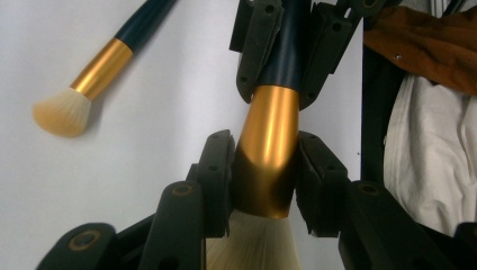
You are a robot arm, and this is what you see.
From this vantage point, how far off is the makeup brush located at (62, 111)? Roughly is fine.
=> About 150 millimetres from the camera.
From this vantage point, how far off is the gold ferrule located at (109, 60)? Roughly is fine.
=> About 167 millimetres from the camera.
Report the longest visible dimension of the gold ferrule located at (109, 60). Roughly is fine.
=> Approximately 45 millimetres.
